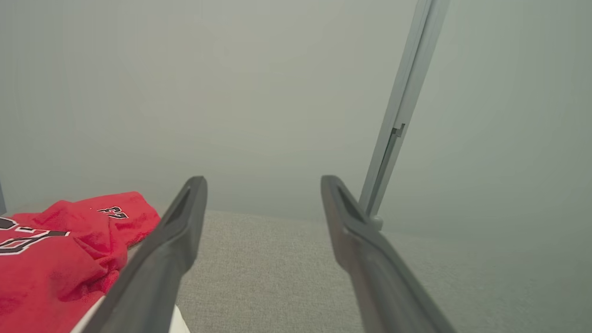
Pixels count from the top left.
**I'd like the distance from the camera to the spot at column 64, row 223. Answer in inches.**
10.7 in

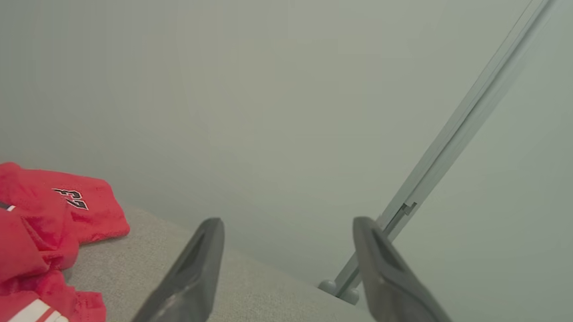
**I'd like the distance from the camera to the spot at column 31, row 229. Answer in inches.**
8.7 in

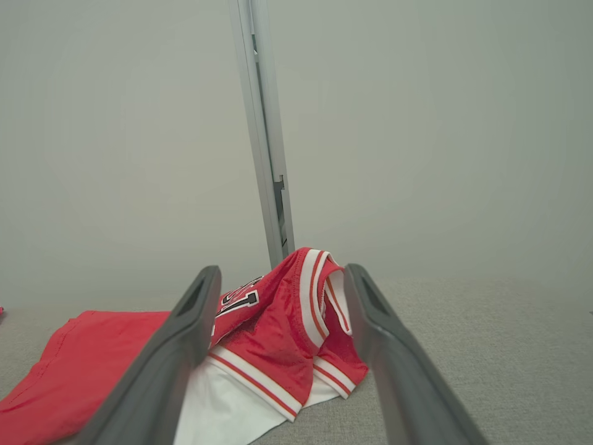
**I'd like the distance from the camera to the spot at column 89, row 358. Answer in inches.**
12.3 in

